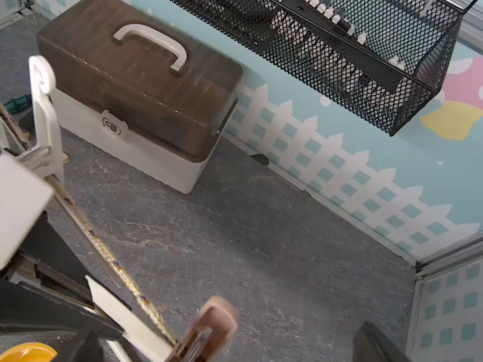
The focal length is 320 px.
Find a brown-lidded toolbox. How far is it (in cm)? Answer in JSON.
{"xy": [143, 95], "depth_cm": 49.2}
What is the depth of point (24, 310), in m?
0.16
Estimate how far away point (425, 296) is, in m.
0.70
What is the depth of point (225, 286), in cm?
59.2
